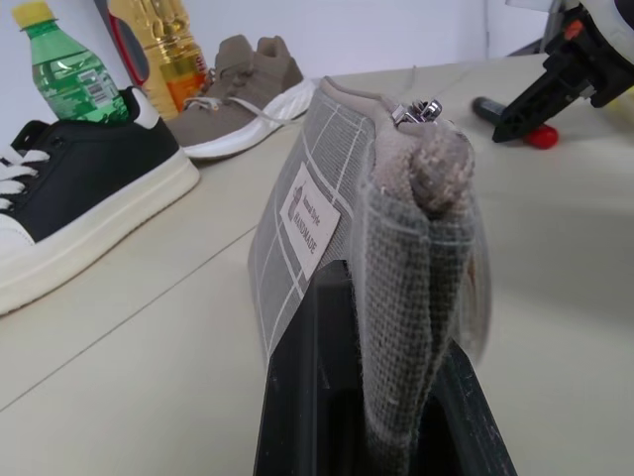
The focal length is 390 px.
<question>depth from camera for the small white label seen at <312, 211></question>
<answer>138 millimeters</answer>
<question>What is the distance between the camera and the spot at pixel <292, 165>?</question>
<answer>172 millimeters</answer>
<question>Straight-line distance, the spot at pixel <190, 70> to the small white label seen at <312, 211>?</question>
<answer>458 millimeters</answer>
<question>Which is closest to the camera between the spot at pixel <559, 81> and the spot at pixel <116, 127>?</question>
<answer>the spot at pixel <559, 81></answer>
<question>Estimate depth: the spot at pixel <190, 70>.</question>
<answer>509 millimeters</answer>
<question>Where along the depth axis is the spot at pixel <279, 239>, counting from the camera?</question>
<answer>163 millimeters</answer>
